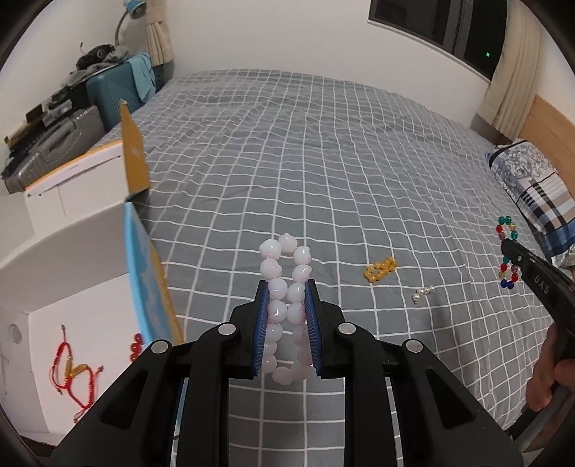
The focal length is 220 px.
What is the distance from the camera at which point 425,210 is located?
0.43 metres

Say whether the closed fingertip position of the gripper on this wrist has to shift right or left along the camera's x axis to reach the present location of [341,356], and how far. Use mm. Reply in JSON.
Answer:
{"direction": "right", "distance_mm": 19}

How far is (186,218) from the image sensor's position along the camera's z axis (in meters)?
0.34

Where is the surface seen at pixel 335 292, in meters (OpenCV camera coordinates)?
(0.067, 0.075, 0.288)

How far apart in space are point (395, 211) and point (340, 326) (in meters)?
0.40

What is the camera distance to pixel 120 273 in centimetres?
25.7

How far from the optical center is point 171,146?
0.50 meters

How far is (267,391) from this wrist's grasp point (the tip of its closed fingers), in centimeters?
15.3

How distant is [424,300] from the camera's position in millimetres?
285

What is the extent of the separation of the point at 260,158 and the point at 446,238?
0.45 metres

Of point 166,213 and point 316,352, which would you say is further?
point 166,213

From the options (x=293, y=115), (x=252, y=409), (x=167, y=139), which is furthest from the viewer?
(x=293, y=115)

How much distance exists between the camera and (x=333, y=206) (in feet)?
1.30

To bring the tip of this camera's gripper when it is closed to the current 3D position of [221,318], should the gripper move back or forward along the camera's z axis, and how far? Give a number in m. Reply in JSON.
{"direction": "forward", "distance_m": 0.116}

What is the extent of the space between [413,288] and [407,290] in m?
0.01

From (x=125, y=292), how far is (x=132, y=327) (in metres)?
0.06

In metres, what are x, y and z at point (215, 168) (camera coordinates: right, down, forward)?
(-0.152, -0.146, 0.445)

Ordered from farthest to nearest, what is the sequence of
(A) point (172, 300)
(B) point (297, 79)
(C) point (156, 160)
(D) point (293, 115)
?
1. (B) point (297, 79)
2. (D) point (293, 115)
3. (C) point (156, 160)
4. (A) point (172, 300)

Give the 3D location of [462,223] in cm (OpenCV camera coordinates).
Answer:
(44.4, -3.3, 42.6)

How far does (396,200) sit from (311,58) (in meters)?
0.85

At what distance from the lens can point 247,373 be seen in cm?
6.2

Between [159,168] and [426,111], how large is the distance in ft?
3.87

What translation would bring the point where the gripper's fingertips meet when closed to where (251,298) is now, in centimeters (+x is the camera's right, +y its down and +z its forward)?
(-4.3, 4.3, 13.7)

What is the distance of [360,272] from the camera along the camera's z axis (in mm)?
309

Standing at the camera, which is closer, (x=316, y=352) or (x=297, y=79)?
(x=316, y=352)

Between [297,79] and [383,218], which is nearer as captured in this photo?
[383,218]

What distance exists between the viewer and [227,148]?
506 millimetres
